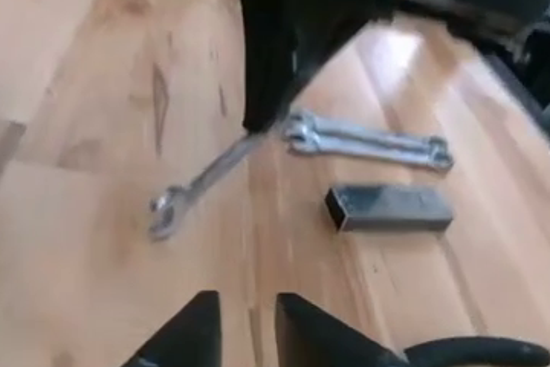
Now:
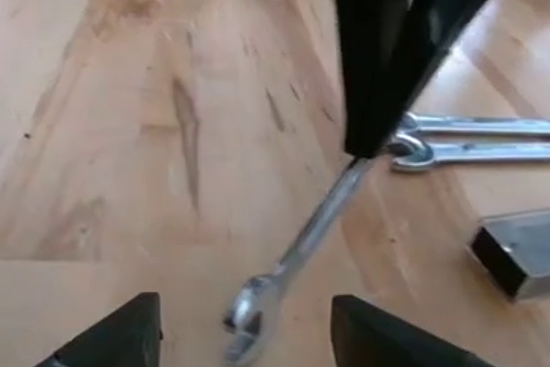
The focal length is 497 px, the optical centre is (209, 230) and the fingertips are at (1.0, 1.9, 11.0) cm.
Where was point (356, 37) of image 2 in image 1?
[253, 59]
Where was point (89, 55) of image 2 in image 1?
[94, 39]
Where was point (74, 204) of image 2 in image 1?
[79, 138]
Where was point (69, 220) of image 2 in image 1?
[75, 147]
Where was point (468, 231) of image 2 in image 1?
[325, 192]
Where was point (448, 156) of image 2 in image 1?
[329, 147]
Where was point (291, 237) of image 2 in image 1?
[201, 172]
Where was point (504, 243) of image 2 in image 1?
[338, 198]
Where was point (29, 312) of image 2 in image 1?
[49, 194]
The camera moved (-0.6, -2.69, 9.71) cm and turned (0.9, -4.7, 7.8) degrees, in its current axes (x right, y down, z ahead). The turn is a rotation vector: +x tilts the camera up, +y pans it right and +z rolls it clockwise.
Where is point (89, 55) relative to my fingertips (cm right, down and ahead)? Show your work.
In image 1: (94, 39)
Lens distortion: small
With the camera's turn undone = (94, 39) rotated by (-0.9, 4.7, -7.8) degrees = (113, 65)
Shift in x = 113 - 89 = 24 px
Pixels from centre = 113 - 209 = -96 px
Depth = (focal length * move right - pixels from centre * move ahead) / shift = (497 * (-0.6) - (-96) * 9.71) / 24 = (-298.2 - (-932.16)) / 24 = 633.96 / 24 = 26.4 cm
Right of the camera = (x - centre x) * depth / focal length = (89 - 209) * 26.4 / 497 = -6.4 cm
Down from the camera = (y - centre y) * depth / focal length = (55 - 230) * 26.4 / 497 = -9.3 cm
From the fingertips = (right, down, depth) - fingertips = (-6.4, -9.3, 26.4) - (1.0, 1.9, 11.0) = (-7.4, -11.2, 15.4) cm
Between the fingers? no
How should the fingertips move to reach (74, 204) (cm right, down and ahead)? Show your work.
In image 1: (79, 138)
Lens distortion: small
With the camera's turn undone = (79, 138) rotated by (-0.9, 4.7, -7.8) degrees = (111, 163)
Shift in y = 163 - 204 = -41 px
Pixels from centre = 163 - 230 = -67 px
Depth = (focal length * move down - pixels from centre * move ahead) / shift = (497 * (-2.69) - (-67) * 9.71) / (-41) = (-1336.93 - (-650.57)) / (-41) = -686.36 / (-41) = 16.7 cm
Right of the camera = (x - centre x) * depth / focal length = (74 - 209) * 16.7 / 497 = -4.5 cm
Down from the camera = (y - centre y) * depth / focal length = (204 - 230) * 16.7 / 497 = -0.9 cm
From the fingertips = (right, down, depth) - fingertips = (-4.5, -0.9, 16.7) - (1.0, 1.9, 11.0) = (-5.5, -2.8, 5.7) cm
Between the fingers? no
